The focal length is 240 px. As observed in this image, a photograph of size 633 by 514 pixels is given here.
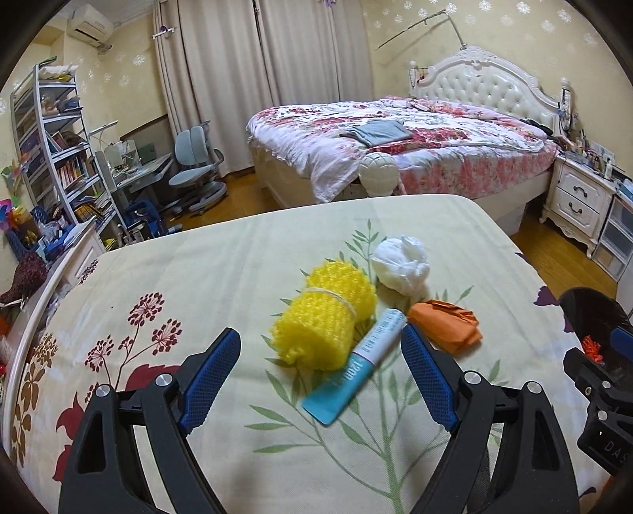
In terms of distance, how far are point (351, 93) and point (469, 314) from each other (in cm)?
324.2

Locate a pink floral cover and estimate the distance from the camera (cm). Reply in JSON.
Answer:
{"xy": [415, 142], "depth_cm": 58.1}

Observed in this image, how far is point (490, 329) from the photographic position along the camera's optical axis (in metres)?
0.155

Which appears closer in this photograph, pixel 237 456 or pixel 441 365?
pixel 441 365

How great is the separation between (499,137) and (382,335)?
1.178 m

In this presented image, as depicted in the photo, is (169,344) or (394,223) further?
(394,223)

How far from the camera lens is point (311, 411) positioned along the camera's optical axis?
0.133 m

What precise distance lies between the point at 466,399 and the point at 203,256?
1.021 feet

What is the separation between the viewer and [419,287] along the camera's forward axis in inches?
7.24

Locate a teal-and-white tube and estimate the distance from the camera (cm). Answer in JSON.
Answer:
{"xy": [356, 367], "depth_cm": 14.6}

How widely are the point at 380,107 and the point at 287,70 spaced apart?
1.237 m

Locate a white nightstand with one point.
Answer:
(581, 197)

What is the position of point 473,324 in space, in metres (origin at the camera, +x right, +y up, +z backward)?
(0.112, -0.042, -0.145)

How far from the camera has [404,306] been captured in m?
0.189

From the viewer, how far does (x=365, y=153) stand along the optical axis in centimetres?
55.6

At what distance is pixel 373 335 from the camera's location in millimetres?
160

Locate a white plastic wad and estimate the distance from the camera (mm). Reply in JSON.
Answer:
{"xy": [402, 265], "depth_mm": 182}

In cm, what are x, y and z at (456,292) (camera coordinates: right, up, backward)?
(12.3, -2.4, -19.0)

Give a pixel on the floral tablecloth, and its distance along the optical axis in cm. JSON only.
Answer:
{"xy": [221, 277], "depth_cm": 25.3}

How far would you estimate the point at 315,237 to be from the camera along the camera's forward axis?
0.283 meters

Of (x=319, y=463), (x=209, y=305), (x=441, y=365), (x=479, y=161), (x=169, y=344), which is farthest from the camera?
(x=479, y=161)

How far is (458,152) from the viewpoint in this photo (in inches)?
24.01

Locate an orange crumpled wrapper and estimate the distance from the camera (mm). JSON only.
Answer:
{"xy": [445, 324], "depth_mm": 153}
